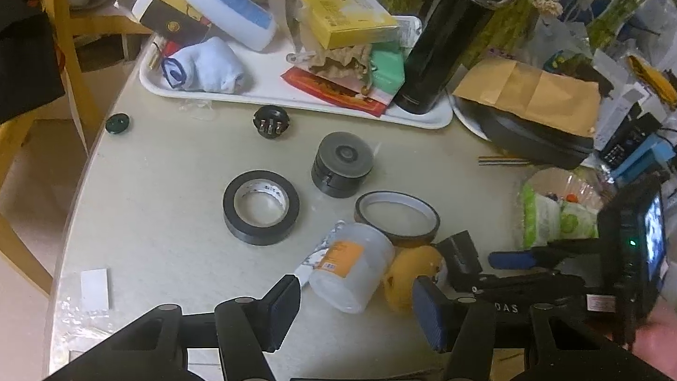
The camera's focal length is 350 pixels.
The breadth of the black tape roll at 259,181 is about 71 mm.
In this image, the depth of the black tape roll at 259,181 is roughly 328 mm.
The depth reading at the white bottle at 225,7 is 367 mm.
